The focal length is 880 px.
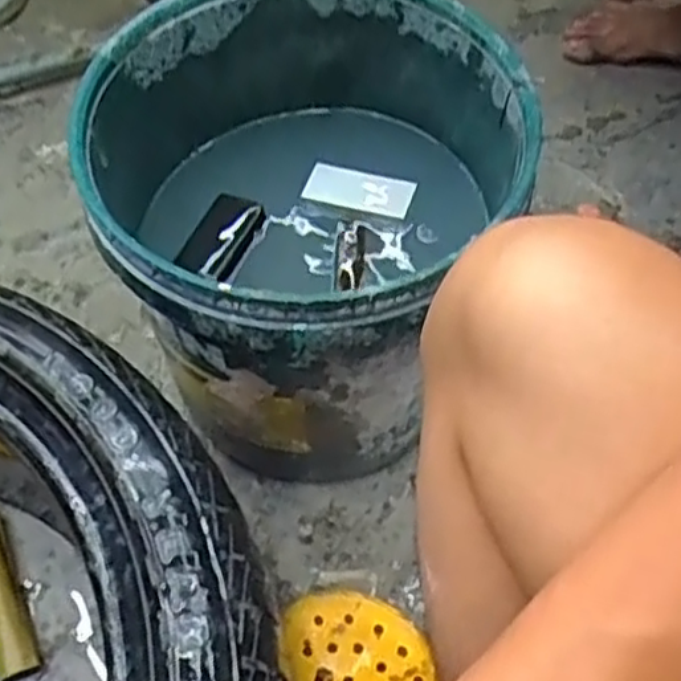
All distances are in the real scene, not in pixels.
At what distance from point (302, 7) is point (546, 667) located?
1.785 ft

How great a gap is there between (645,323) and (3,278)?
0.753 metres

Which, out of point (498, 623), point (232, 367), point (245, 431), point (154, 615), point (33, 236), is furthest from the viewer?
point (33, 236)

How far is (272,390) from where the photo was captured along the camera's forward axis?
0.615 m

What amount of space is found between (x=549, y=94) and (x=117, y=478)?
808mm

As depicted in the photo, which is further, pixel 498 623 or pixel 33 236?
pixel 33 236

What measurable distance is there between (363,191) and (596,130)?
0.445 m

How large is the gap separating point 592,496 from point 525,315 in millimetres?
73

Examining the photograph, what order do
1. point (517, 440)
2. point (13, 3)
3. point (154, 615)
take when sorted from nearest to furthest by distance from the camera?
point (517, 440) < point (154, 615) < point (13, 3)

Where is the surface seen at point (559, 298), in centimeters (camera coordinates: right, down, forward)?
(8.4, -1.6, 33.3)

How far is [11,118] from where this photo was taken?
103.7cm

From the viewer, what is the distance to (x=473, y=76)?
651 mm

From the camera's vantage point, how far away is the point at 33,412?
1.796 ft

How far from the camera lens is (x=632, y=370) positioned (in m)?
0.327

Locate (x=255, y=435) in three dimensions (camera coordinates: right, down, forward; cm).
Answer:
(-6.7, 7.4, 69.5)

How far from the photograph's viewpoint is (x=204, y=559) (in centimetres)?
49.5

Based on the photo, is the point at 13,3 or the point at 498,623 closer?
the point at 498,623

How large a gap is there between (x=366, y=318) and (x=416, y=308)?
3.2 cm

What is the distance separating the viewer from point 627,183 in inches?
38.76

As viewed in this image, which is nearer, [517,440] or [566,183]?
[517,440]

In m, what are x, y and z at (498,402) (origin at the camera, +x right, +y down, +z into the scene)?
(0.063, 0.024, 0.348)

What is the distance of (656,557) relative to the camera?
0.896 ft

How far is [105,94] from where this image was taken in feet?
2.017
